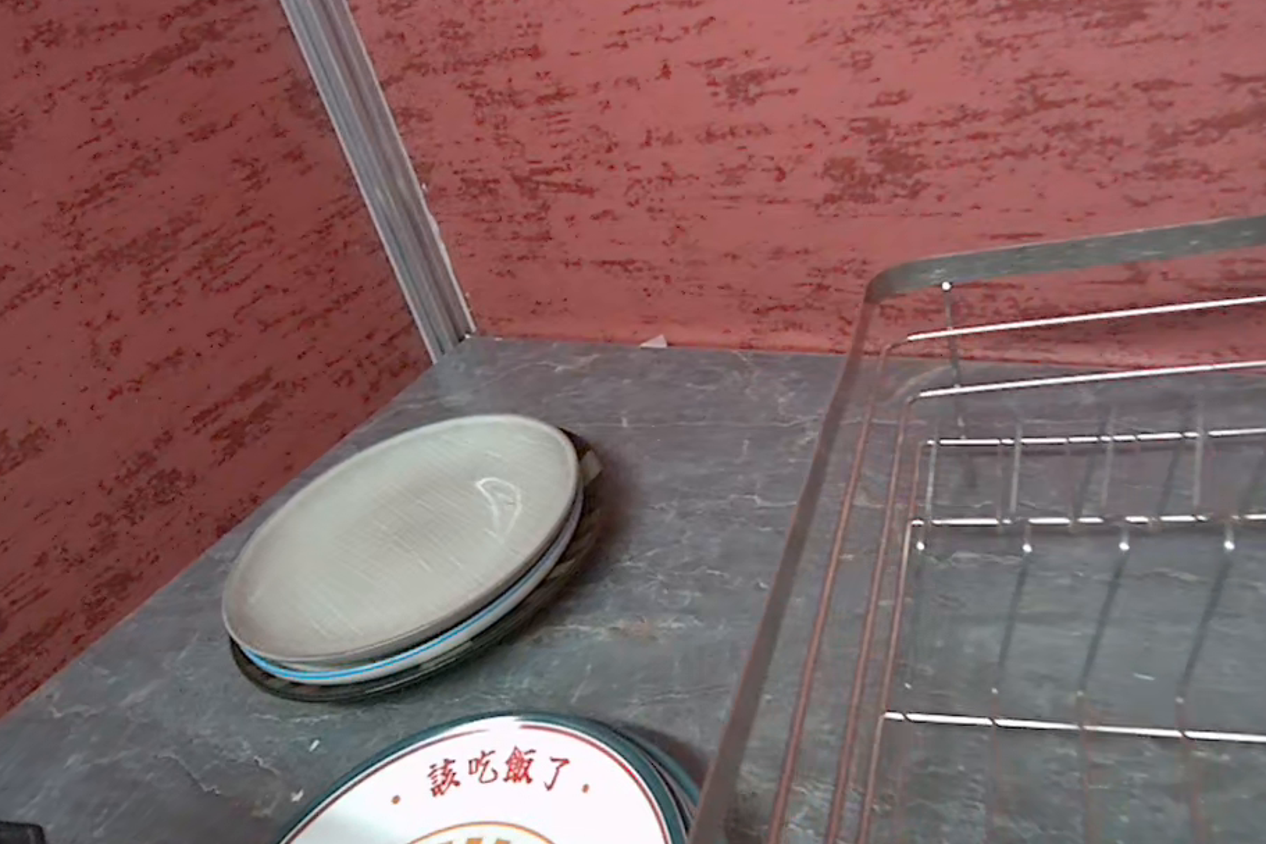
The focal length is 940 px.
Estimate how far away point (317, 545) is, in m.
0.56
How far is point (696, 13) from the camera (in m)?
0.58
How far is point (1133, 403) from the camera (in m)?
0.51
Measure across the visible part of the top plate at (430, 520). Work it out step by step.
Physical span ≈ 20.4 cm
Opposite edges: (227, 628), (574, 454)
Span in the image = √((574 - 227)² + (628 - 454)²) = 388 px
